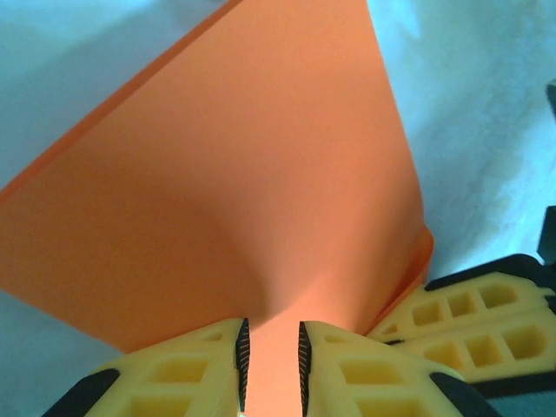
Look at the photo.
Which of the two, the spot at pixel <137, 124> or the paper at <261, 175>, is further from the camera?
the paper at <261, 175>
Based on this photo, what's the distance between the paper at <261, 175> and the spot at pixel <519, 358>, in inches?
3.9 inches
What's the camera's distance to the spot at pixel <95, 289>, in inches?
2.7 inches
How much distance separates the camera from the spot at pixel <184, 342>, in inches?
3.0 inches
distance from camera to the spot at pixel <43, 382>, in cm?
7.4 centimetres
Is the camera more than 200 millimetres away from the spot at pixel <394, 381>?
no
